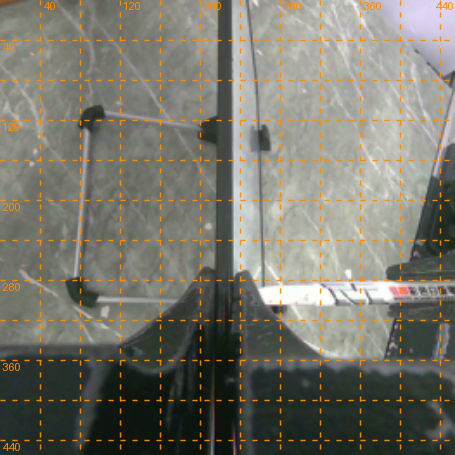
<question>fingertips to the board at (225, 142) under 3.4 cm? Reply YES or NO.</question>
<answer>NO</answer>
